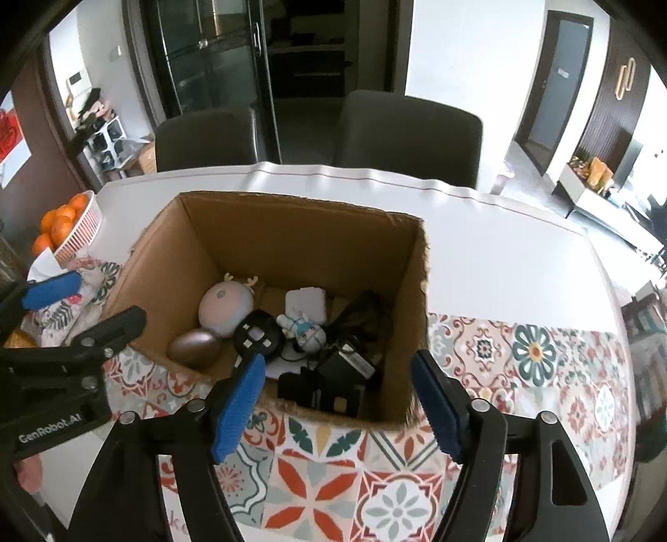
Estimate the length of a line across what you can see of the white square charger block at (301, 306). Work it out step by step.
True size ≈ 4.6 cm
Endpoints: (284, 306), (326, 306)
Apparent size = 326 - 284 = 42 px
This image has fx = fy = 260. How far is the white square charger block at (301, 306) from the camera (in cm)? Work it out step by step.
Depth = focal length × true size / apparent size = 260 × 4.6 / 42 = 28.5 cm
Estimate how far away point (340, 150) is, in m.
0.612
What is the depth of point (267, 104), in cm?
115.3
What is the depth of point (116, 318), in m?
0.095
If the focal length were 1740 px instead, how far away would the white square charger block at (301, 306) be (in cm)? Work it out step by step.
Depth = focal length × true size / apparent size = 1740 × 4.6 / 42 = 190.6 cm
